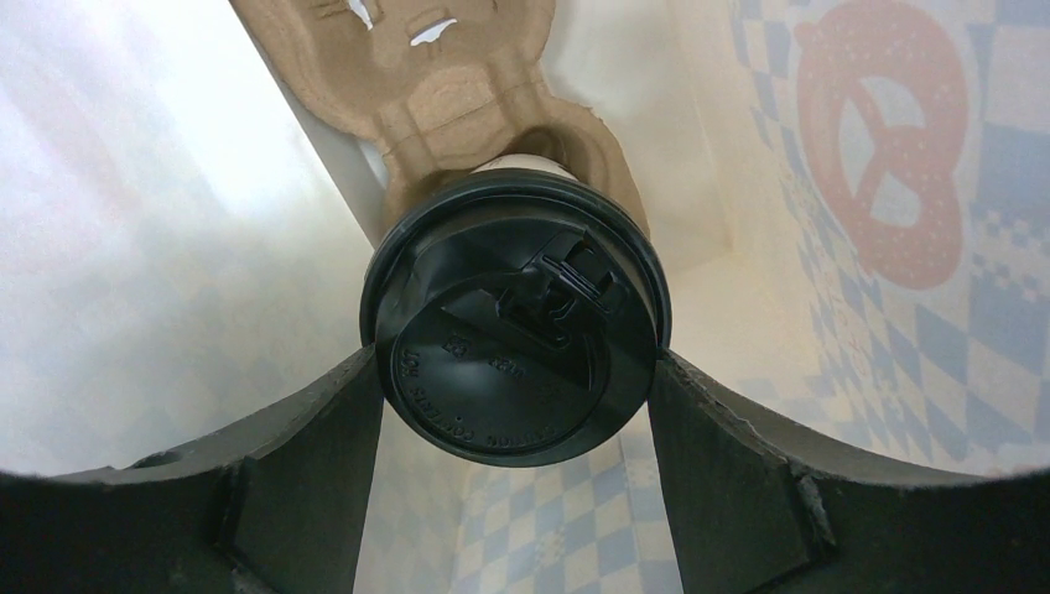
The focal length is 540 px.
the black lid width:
8.0 centimeters
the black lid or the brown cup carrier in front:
the black lid
